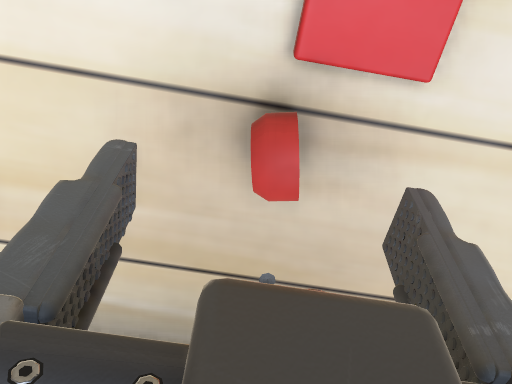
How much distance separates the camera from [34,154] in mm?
200

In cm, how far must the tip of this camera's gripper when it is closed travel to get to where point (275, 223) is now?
6.0

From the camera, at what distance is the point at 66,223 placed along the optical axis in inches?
4.17

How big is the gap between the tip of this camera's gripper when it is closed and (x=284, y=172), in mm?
11

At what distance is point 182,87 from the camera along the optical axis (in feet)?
0.591

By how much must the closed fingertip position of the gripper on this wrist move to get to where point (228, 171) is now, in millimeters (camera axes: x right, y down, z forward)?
(-17, -11, 43)

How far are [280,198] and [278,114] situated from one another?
0.033 metres

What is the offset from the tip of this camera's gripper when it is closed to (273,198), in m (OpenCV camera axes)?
(0.003, 0.001, 0.011)

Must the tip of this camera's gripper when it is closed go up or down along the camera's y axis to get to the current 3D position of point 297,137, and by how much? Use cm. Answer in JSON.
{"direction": "up", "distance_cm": 2.2}

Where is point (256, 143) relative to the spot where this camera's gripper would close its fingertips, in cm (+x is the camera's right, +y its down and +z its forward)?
(-0.4, -2.0, 0.4)

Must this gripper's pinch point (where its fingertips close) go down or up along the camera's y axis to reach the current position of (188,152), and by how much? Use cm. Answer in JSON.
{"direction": "up", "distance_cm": 2.0}

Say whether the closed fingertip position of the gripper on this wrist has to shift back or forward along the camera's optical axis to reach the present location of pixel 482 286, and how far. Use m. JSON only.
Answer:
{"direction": "back", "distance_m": 0.046}

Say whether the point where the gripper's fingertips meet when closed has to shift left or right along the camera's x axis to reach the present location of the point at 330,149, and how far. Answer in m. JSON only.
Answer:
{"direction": "right", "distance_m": 0.029}

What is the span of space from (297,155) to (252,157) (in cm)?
1.7

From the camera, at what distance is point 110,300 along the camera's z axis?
0.250m

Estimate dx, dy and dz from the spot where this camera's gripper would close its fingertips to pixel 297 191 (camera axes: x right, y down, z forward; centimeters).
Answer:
(1.2, -0.2, 0.7)

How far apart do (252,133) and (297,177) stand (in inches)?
0.96

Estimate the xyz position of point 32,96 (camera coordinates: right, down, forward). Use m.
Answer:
(-0.095, -0.041, 0.185)

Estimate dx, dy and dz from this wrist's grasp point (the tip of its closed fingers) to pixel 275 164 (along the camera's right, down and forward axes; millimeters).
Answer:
(3, -12, 1)

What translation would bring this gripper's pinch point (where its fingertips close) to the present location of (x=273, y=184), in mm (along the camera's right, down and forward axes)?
(2, -5, 4)
